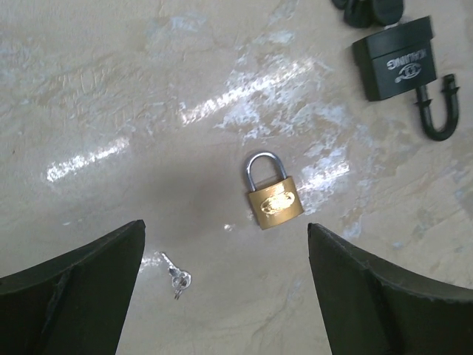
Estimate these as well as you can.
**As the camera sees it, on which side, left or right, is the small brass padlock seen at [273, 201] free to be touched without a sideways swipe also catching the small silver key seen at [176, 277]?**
right

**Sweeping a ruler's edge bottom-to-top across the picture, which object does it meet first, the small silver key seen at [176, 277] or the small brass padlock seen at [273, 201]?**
the small silver key

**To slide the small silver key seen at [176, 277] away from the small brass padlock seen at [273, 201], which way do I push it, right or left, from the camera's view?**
left

